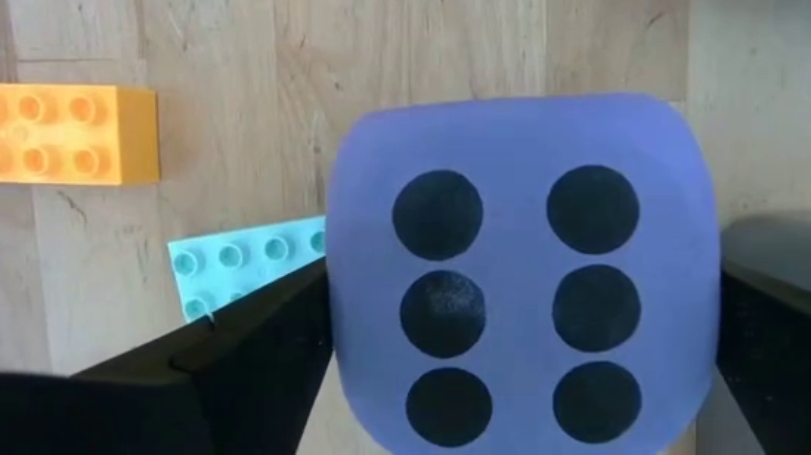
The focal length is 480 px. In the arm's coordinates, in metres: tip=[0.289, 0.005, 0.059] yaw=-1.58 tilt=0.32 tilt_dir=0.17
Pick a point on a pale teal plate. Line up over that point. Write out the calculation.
Pale teal plate: pixel (247, 266)
Where the gripper would land: (514, 273)
Error right in the image ≈ -0.089 m
Error up in the image ≈ -0.010 m
Image right, in the arm's axes = (cos(yaw), sin(yaw)) = (cos(-1.58), sin(-1.58)) = (-0.009, -1.000)
Image up, in the arm's axes = (-sin(yaw), cos(yaw)) = (1.000, -0.009)
Move = error right × image right + error up × image up = -0.089 × (-0.009, -1.000) + (-0.010) × (1.000, -0.009) = (-0.009, 0.089) m
Target = tip + move = (0.289, 0.005) + (-0.009, 0.089) = (0.280, 0.094) m
Length of the move = √((-0.009)² + 0.089²) = 0.089 m
Lined up before the move (within 0.02 m)? 0.089 ≥ 0.02, so no
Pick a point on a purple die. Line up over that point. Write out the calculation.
Purple die: pixel (522, 310)
Where the gripper would land: (514, 273)
Error right in the image ≈ 0.000 m
Error up in the image ≈ -0.002 m
Image right, in the arm's axes = (cos(yaw), sin(yaw)) = (cos(-1.58), sin(-1.58)) = (-0.009, -1.000)
Image up, in the arm's axes = (-sin(yaw), cos(yaw)) = (1.000, -0.009)
Move = error right × image right + error up × image up = 0.000 × (-0.009, -1.000) + (-0.002) × (1.000, -0.009) = (-0.002, 0.000) m
Target = tip + move = (0.289, 0.005) + (-0.002, 0.000) = (0.287, 0.005) m
Length of the move = √((-0.002)² + 0.000²) = 0.002 m
Lined up before the move (within 0.02 m)? 0.002 < 0.02, so yes
